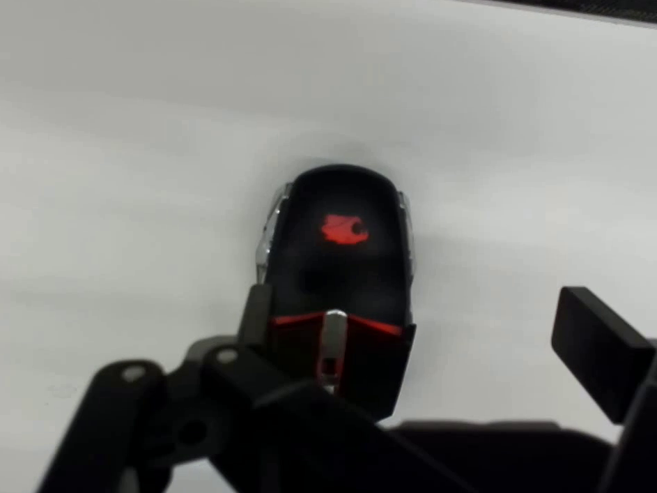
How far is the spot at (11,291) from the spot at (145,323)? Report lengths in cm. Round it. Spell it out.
Six centimetres

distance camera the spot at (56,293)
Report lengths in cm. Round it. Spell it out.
Twenty-two centimetres

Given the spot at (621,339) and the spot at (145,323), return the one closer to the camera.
The spot at (621,339)

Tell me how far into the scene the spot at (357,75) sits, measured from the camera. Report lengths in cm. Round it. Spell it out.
Eighteen centimetres

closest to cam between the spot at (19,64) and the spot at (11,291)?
The spot at (19,64)

